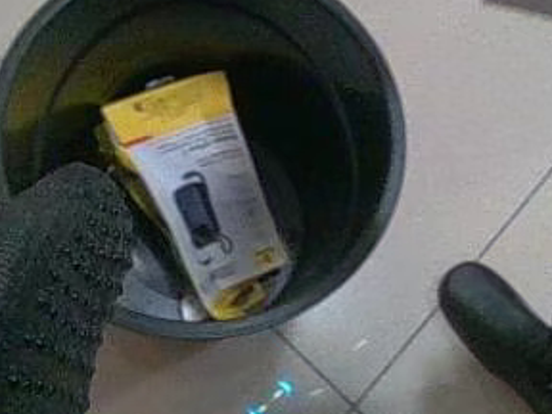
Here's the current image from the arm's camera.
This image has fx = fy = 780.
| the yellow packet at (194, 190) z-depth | 603 millimetres. |
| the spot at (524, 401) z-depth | 670 millimetres. |
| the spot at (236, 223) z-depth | 618 millimetres. |
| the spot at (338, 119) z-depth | 539 millimetres. |
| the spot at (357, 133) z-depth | 513 millimetres. |
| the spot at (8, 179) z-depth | 436 millimetres. |
